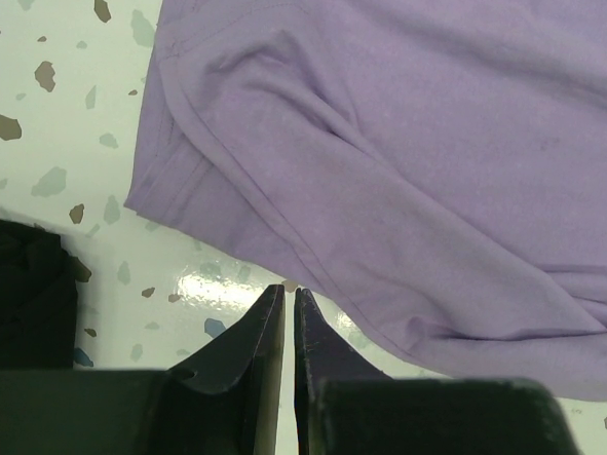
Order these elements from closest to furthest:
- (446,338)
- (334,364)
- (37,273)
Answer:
(334,364) → (37,273) → (446,338)

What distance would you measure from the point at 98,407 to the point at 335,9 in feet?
0.77

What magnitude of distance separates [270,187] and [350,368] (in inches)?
6.42

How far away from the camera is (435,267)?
22.3 centimetres

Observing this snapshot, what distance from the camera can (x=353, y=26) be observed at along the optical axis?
0.721 feet

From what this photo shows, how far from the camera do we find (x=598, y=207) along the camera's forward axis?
219 millimetres

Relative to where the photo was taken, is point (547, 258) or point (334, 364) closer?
point (334, 364)

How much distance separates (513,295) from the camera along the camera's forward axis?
0.22m

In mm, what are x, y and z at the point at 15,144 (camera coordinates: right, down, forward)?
(-170, -49, 238)

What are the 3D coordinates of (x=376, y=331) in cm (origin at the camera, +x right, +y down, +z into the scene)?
(4.3, 6.1, 23.4)

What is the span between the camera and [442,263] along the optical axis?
0.22 metres

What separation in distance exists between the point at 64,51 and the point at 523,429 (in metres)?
0.28

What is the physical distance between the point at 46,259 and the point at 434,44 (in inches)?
9.49

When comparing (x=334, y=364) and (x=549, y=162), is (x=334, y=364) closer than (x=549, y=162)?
Yes

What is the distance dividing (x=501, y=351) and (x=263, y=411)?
0.658 ft

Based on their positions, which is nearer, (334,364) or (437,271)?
(334,364)

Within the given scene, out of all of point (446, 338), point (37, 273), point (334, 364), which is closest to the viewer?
point (334, 364)

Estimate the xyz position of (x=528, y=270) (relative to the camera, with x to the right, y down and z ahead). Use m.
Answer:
(0.121, 0.023, 0.211)

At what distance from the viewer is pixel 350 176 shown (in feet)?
0.74

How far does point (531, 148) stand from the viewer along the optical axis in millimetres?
219

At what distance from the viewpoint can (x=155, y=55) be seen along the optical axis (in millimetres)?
228

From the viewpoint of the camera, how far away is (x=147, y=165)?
23.4 centimetres

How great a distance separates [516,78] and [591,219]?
0.09 metres
